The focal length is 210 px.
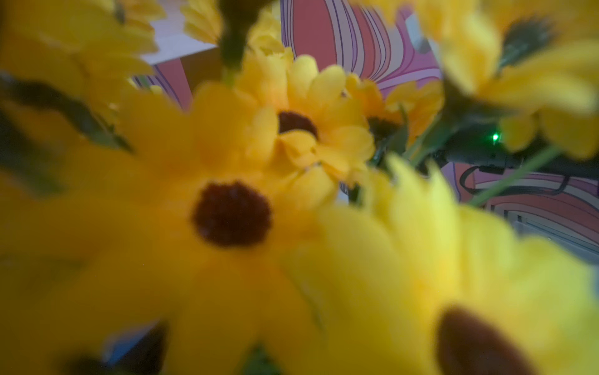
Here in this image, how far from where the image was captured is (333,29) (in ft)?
1.88

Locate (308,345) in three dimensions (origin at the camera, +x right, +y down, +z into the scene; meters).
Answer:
(0.002, 0.035, 0.049)

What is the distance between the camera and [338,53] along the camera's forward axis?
59.8cm

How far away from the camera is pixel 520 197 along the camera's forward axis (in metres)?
0.52

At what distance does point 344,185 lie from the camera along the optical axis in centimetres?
7.8

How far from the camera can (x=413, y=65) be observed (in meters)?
0.50

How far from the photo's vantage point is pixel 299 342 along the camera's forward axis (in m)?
0.05

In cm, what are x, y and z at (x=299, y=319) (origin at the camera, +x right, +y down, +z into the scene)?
(0.0, 3.1, 5.1)

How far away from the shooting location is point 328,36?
0.59 m

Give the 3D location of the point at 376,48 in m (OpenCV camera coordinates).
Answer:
(0.193, -0.325, 0.535)

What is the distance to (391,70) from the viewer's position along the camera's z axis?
539mm

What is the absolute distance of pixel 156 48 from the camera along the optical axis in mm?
87
